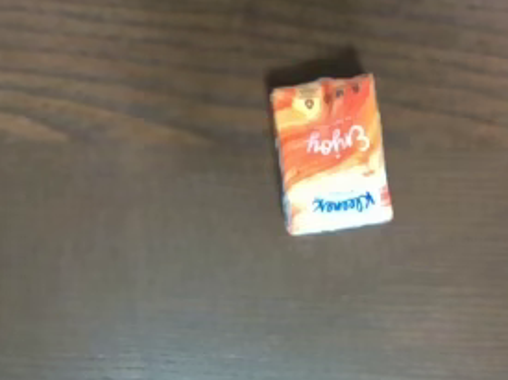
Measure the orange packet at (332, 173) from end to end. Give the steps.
Real size ≈ 7.4 cm
Opposite edges: (320, 79), (340, 228)
Size in the image = sqrt((340 - 320)^2 + (228 - 79)^2) = 150 px
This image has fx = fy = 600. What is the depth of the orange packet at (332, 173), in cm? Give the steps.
Depth = focal length * real size / size in the image = 600 * 7.4 / 150 = 29.6 cm
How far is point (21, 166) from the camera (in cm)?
31.7
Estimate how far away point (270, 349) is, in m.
0.325
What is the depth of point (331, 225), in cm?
29.4
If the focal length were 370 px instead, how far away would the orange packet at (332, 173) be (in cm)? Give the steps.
Depth = focal length * real size / size in the image = 370 * 7.4 / 150 = 18.3 cm
